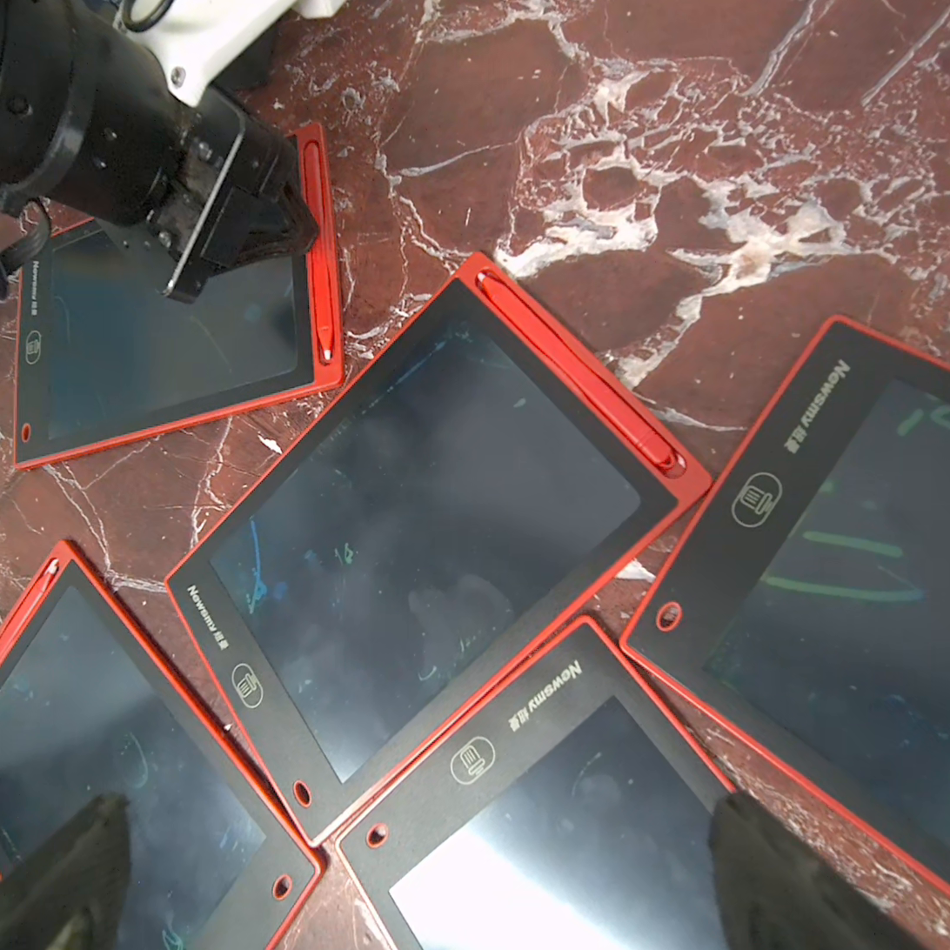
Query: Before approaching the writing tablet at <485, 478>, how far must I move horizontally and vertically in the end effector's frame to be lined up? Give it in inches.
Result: right by 1.1 in, down by 0.9 in
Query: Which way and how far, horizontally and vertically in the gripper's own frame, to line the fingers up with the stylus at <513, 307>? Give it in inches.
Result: right by 1.7 in, up by 1.5 in
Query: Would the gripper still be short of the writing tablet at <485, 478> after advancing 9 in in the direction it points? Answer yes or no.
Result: no
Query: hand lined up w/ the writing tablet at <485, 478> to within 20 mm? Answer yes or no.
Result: no
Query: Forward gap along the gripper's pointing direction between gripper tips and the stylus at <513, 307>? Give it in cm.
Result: 21.0 cm
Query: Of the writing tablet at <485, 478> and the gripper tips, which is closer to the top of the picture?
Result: the writing tablet at <485, 478>
